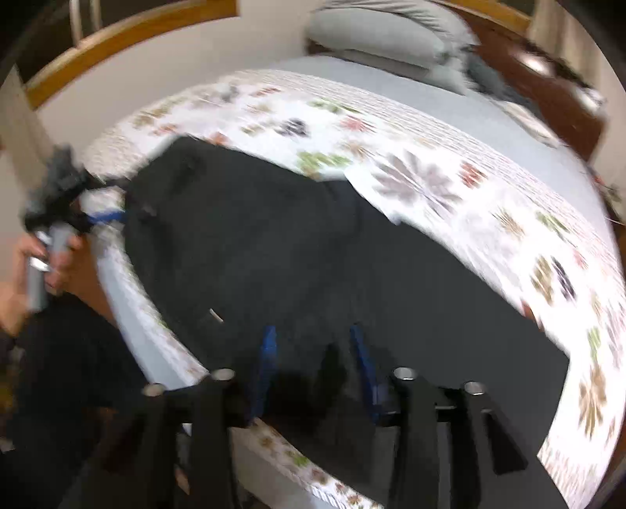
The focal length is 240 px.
**Question:** Relative to the camera, is point (303, 139) nearer than point (256, 174)?
**Answer:** No.

**Question:** Relative to the camera, is point (357, 464) nearer than point (162, 181)?
**Answer:** Yes.

**Question:** Relative to the camera, is point (328, 409) nearer than point (227, 150)?
**Answer:** Yes.

**Question:** how far is point (357, 464) from point (236, 194) in real life
Measure in m. Roughly is fine.
**Answer:** 0.30 meters.

**Question:** How far away from the viewer does point (236, 194) sit (m)? Roughly is fine.
**Answer:** 0.28 meters.

